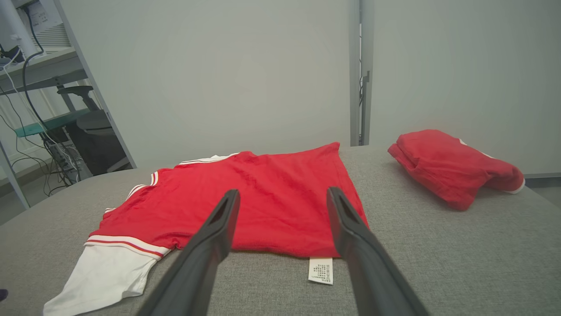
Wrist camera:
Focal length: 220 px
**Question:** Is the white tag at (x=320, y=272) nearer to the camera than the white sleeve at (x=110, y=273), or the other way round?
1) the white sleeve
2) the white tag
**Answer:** 2

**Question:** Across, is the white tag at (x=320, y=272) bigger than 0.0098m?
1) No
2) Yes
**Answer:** 2

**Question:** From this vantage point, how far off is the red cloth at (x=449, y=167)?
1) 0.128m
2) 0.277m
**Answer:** 2

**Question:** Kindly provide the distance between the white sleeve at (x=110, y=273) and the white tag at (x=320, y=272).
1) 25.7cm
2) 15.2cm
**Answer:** 1

